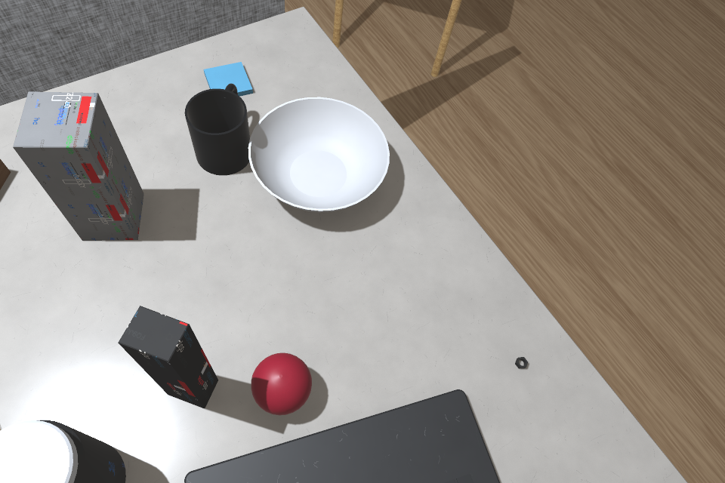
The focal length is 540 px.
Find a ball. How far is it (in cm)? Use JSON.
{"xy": [281, 383], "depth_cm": 56.0}
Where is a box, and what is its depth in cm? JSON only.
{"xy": [81, 164], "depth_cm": 54.3}
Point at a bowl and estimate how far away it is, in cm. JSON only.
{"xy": [319, 154], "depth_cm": 78.0}
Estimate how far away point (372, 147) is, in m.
0.760
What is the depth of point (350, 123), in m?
0.774
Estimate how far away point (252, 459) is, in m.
0.572
